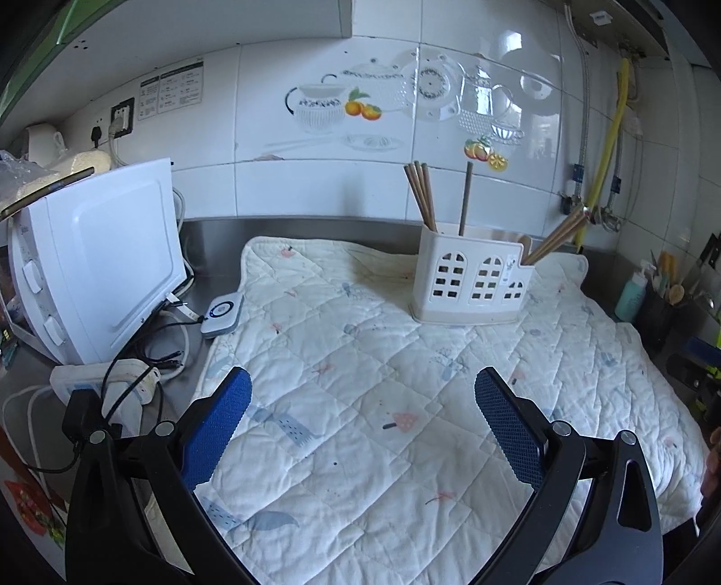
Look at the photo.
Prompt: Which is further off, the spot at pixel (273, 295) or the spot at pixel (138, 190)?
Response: spot at pixel (273, 295)

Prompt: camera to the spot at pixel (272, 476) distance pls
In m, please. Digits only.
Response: 0.195

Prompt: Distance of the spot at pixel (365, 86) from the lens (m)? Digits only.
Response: 0.394

